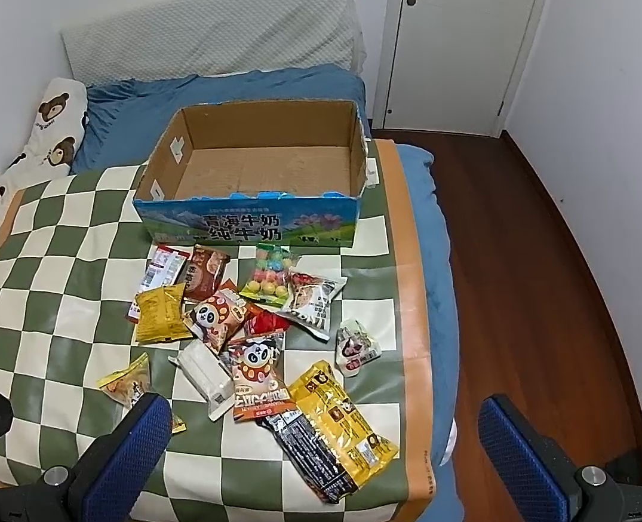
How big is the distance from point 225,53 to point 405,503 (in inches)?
70.96

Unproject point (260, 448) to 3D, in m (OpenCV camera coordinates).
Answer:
(-0.067, 0.202, 0.359)

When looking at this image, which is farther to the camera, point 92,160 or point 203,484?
point 92,160

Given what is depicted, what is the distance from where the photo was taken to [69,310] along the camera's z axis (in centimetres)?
45.1

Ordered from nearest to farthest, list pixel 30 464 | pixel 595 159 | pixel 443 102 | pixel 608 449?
pixel 30 464 < pixel 608 449 < pixel 595 159 < pixel 443 102

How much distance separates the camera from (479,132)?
6.836 feet

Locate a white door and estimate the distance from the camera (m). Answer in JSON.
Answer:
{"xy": [471, 5], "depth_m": 1.396}

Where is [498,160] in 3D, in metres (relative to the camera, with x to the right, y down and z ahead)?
(1.043, -0.610, 1.940)

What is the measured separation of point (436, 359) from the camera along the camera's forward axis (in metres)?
0.434

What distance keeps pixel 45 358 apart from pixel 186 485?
10.86 inches

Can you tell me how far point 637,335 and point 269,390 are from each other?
1.648 metres

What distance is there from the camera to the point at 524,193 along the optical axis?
5.847 ft

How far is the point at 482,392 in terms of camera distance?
3.901ft

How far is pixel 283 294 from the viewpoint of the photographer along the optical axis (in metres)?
0.440

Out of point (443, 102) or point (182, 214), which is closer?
point (182, 214)

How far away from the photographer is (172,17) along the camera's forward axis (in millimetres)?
1316

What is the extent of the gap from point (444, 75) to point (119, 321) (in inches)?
76.96

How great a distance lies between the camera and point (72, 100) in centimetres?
124.1
